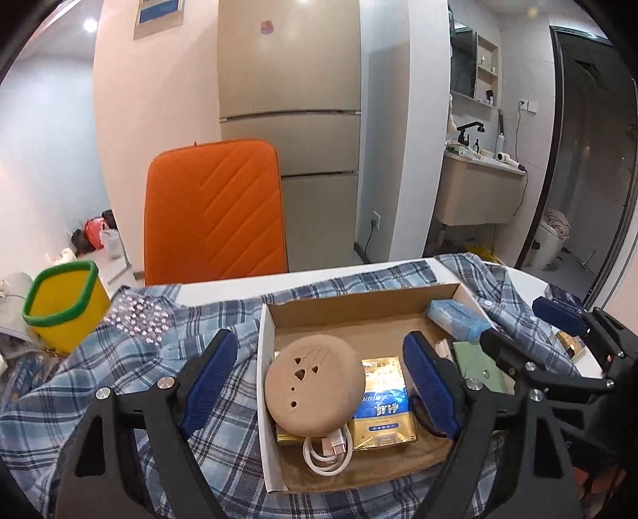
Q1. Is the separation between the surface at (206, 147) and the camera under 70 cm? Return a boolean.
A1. true

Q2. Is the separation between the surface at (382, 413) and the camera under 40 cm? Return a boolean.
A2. true

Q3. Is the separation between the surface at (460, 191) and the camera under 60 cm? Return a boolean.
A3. false

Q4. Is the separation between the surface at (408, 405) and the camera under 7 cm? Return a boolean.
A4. false

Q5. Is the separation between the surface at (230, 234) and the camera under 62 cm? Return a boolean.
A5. true

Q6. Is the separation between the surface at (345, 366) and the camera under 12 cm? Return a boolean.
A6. false

